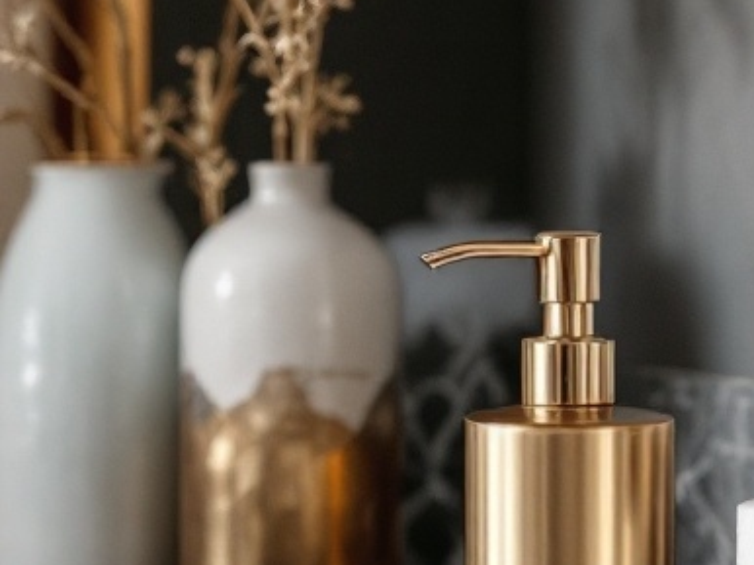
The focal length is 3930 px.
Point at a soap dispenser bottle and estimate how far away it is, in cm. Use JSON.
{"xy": [563, 532], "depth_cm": 137.1}
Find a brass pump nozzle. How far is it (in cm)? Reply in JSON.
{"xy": [563, 317], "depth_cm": 140.7}
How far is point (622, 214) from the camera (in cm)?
174.3
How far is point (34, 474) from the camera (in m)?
1.650
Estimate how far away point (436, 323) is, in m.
1.787
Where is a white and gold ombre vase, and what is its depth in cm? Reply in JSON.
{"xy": [290, 433], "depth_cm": 161.9}
